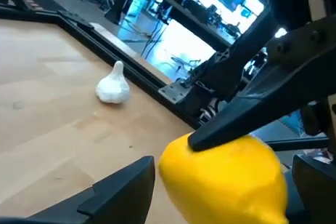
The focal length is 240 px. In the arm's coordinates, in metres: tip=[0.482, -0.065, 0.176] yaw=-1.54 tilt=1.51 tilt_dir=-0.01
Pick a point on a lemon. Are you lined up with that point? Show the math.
Lemon: pixel (225, 185)
Where the gripper would land if it went straight down: (222, 168)
Offset right in the picture: about -0.006 m
Offset up in the picture: about -0.023 m
Picture right, in the arm's axes = (cos(yaw), sin(yaw)) = (cos(-1.54), sin(-1.54)) = (0.031, -1.000)
Picture up, in the arm's axes = (-sin(yaw), cos(yaw)) = (1.000, 0.031)
Move = offset right * picture right + offset up * picture up = -0.006 * (0.031, -1.000) + (-0.023) * (1.000, 0.031) = (-0.023, 0.005) m
Target = tip + move = (0.482, -0.065) + (-0.023, 0.005) = (0.459, -0.060) m
Distance to move = sqrt((-0.023)^2 + 0.005^2) = 0.024 m
Lined up (within 0.02 m)? 0.024 >= 0.02, so no
